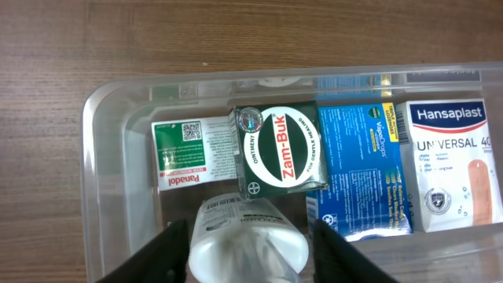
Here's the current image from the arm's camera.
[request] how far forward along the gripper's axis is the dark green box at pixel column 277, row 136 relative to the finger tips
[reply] 9.1 centimeters
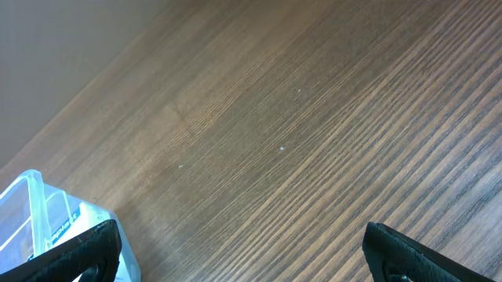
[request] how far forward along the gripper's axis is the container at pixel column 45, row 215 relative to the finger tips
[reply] 7.9 centimeters
